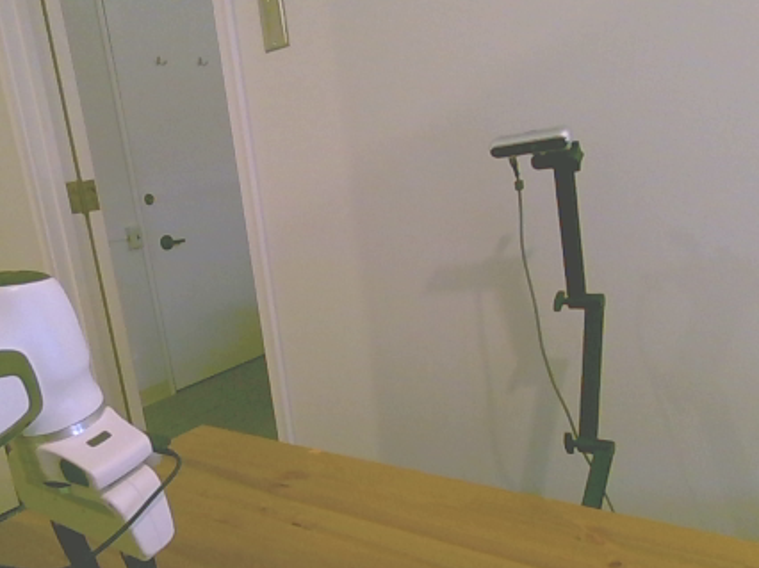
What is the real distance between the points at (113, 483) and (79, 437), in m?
0.051
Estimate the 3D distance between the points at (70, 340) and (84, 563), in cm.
26.6
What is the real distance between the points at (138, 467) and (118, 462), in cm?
2.8
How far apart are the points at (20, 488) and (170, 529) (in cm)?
19.1
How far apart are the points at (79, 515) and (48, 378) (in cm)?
15.1
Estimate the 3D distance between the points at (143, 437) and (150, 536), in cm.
8.6
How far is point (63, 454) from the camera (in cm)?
59.8
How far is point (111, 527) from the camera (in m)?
0.632
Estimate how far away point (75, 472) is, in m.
0.599
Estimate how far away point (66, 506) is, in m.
0.670
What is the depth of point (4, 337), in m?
0.556
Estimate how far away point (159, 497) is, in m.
0.619
